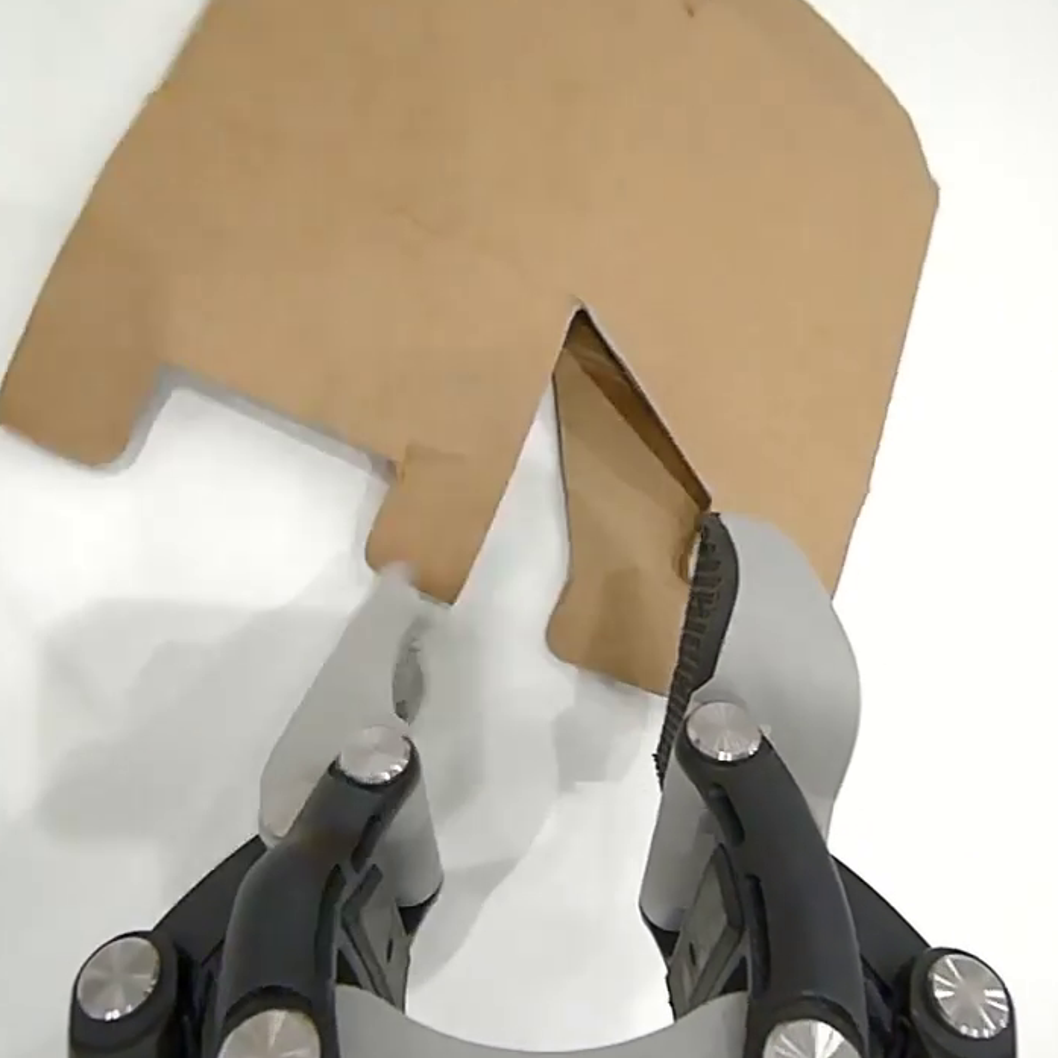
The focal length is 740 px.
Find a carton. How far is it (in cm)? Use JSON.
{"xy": [494, 167], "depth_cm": 15.0}
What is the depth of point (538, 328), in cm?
15.0
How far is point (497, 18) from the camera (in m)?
0.154
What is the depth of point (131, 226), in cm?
12.5
